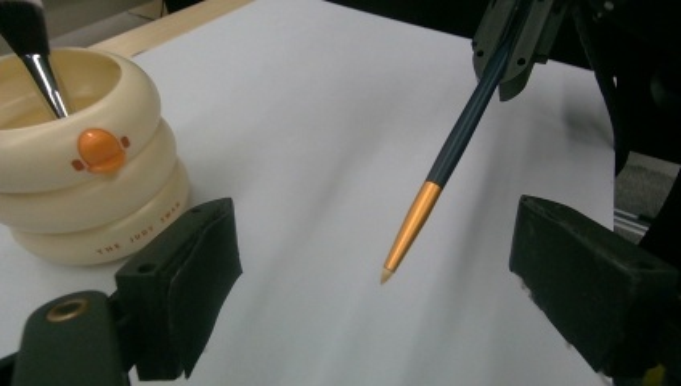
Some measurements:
Q1. When you look at this photo, can you tell me which of the two, the pen at (458,137) or the cream ringed holder at (79,176), is positioned farther away from the camera that took it?
A) the pen
B) the cream ringed holder
A1. B

Q2. When you look at this picture and think about how far things are from the camera, which would you say is nearer, the dark-handled brush at (40,65) or pixel (299,86)?
A) the dark-handled brush at (40,65)
B) pixel (299,86)
A2. A

Q3. Of pixel (108,205) and pixel (190,123), is the latter farther from the camera?
A) No
B) Yes
A3. B

Q4. Taking depth into account, what's the distance between the pen at (458,137) and pixel (108,205)?
A) 17.7 cm
B) 30.9 cm
C) 10.1 cm
A4. A

